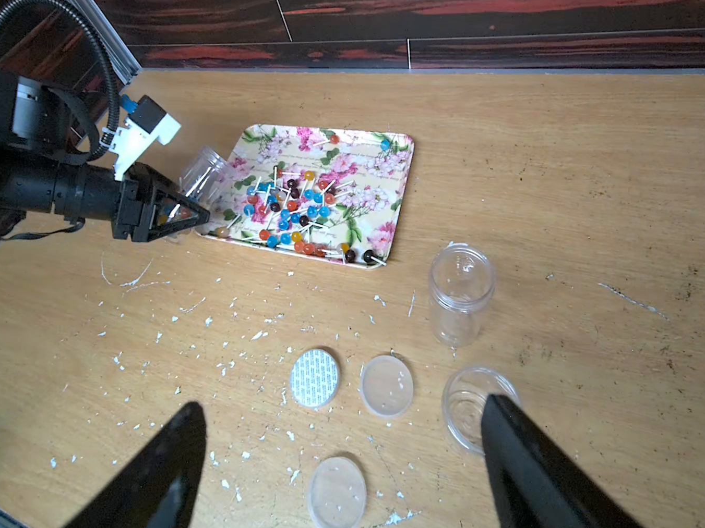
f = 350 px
Taken left-right from the claw, the tall jar near x=462, y=271 is located 10.3 cm to the right.
Along where the gripper points, the separation between its tips and the tall jar near x=462, y=271 is 18.5 cm.
